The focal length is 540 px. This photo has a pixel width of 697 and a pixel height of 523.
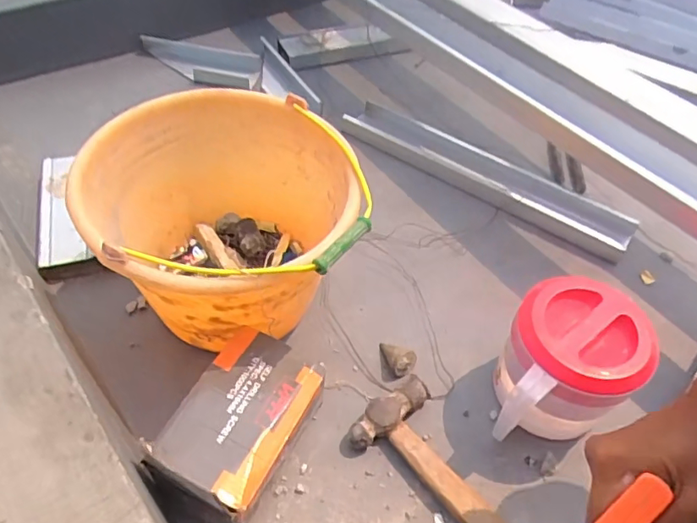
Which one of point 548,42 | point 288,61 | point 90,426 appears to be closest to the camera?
point 90,426

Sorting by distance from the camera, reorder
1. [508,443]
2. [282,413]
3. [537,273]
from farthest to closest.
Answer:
[537,273] → [508,443] → [282,413]

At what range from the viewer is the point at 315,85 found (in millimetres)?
1100

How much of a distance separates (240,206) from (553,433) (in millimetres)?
507

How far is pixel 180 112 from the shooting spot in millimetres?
659

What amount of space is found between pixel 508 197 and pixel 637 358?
1.244 feet

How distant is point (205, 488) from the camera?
48.3cm

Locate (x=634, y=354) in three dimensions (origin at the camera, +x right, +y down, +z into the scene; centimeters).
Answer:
(28.9, 9.3, 54.9)

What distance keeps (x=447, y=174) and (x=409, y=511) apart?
534 mm

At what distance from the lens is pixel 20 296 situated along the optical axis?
18.45 inches

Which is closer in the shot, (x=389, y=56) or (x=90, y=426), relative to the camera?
(x=90, y=426)

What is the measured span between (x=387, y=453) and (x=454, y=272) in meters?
0.277

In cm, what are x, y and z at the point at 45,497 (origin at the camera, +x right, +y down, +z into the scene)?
(-20.5, 15.9, 36.8)

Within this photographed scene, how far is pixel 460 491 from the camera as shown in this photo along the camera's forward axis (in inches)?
22.78

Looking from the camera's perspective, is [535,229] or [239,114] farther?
[535,229]

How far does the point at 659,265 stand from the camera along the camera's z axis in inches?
32.67

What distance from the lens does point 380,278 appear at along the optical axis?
776 millimetres

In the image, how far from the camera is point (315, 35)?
1144 mm

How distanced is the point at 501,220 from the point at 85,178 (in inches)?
23.26

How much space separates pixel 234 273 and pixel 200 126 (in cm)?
27.5

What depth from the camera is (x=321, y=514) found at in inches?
22.63

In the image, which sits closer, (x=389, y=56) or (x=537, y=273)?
(x=537, y=273)

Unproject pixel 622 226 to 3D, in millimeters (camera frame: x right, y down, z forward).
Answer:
(428, -55, 853)
